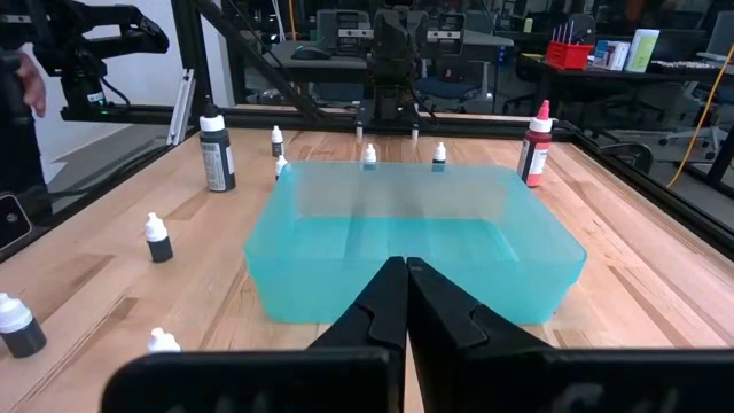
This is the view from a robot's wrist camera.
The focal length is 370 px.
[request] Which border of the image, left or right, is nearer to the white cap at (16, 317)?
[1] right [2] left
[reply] 2
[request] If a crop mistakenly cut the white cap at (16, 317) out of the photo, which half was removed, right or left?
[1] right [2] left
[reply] 2
